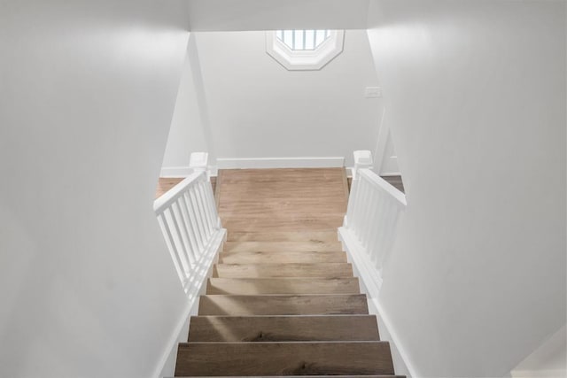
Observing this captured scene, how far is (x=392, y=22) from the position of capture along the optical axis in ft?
4.71

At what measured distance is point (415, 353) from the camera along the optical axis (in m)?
1.48

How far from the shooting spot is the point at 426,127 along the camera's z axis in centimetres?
117

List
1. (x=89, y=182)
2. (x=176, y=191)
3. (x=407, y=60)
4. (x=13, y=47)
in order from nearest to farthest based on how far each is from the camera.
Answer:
(x=13, y=47), (x=89, y=182), (x=407, y=60), (x=176, y=191)

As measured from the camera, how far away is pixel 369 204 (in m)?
2.33

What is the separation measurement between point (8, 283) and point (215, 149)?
3884 mm

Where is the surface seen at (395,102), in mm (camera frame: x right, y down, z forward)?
(511, -396, 1490)

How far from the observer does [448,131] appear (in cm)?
100

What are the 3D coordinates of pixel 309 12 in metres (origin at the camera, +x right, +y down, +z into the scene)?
(0.16, -1.05, 1.94)

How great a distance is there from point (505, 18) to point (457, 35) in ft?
0.64

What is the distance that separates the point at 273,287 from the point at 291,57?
2645 mm

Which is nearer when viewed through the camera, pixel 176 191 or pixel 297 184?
pixel 176 191

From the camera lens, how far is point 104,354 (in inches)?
43.4

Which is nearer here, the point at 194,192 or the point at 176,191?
the point at 176,191

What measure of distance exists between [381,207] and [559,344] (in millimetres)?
1387

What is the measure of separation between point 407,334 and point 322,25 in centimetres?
181

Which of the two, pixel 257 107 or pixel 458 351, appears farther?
pixel 257 107

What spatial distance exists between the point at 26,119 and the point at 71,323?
1.85 ft

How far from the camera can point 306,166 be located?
15.3 feet

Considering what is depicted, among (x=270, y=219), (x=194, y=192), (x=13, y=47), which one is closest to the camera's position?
(x=13, y=47)

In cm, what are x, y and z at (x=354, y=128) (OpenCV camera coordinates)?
(93, -78, 424)

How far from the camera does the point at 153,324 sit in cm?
151

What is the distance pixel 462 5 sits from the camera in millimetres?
864
